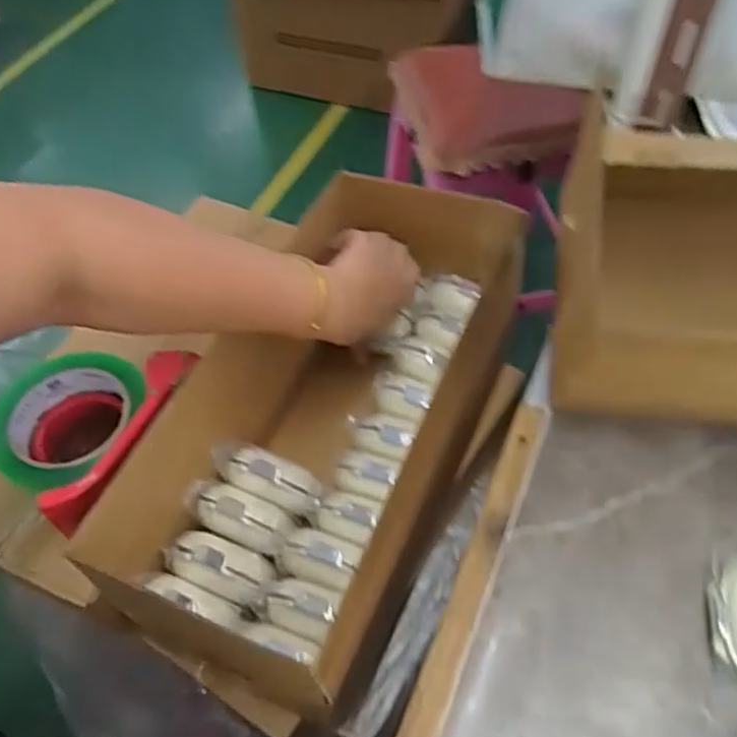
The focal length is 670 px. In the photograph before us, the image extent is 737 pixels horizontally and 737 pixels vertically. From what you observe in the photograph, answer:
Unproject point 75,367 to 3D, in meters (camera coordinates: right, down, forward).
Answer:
(-0.212, 0.000, 0.489)

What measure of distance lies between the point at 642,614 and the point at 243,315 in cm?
31.0

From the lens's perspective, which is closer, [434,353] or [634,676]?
[634,676]

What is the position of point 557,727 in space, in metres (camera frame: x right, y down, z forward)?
(0.104, 0.198, 0.355)

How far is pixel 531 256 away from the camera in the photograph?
3.981 ft

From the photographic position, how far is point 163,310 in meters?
0.412

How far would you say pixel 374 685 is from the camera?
54.7 centimetres

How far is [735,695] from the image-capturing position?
13.60 inches

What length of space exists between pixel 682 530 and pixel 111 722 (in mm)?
718

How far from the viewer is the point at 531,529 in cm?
41.8

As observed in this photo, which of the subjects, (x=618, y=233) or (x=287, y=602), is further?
(x=618, y=233)

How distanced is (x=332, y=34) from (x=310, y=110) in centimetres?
63.1

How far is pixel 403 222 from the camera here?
594mm

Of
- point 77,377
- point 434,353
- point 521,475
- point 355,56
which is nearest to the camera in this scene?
point 521,475

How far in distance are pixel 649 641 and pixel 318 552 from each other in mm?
218

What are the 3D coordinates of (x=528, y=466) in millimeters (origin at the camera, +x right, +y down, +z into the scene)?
(105, 64, 431)

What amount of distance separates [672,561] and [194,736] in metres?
0.644

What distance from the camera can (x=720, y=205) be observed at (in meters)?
0.484

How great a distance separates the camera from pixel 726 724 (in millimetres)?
340

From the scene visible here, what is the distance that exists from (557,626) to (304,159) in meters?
1.912

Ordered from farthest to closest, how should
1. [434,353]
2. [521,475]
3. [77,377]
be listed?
[434,353] → [77,377] → [521,475]

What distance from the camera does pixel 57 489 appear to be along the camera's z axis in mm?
417

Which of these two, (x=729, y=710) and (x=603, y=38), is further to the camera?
(x=603, y=38)
